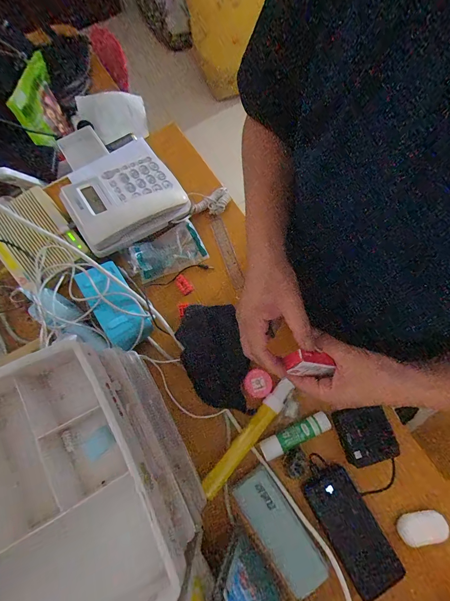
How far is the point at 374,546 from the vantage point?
1.342ft

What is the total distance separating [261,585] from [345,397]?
0.278 m

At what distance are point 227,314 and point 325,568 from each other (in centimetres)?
37.8

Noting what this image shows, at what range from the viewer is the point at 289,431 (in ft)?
1.470

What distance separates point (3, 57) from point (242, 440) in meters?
1.238

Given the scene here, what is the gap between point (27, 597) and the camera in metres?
0.242

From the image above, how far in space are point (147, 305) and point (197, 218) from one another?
7.90 inches

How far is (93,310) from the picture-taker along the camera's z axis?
1.467ft

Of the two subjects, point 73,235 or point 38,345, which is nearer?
point 38,345

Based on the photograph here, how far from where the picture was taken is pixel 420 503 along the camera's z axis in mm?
686

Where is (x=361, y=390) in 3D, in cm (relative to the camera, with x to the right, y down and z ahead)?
(14.2, 9.3, 29.7)

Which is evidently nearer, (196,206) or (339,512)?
(339,512)

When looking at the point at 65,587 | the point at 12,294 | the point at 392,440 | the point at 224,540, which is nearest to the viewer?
the point at 65,587

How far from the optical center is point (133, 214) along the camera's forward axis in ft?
1.785

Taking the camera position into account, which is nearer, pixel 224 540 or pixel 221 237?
pixel 224 540

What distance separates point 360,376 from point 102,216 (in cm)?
48.4

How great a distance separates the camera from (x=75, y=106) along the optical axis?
88.9 centimetres

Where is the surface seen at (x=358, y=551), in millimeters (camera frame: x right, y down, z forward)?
(189, 355, 406)

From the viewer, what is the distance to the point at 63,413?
0.929 feet

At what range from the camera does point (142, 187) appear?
21.63 inches

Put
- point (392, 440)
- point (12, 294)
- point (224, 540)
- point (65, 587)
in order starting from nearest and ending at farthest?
point (65, 587)
point (224, 540)
point (392, 440)
point (12, 294)

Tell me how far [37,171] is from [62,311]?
37.5 cm

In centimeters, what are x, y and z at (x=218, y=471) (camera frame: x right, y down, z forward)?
(-1.0, 25.3, 42.5)
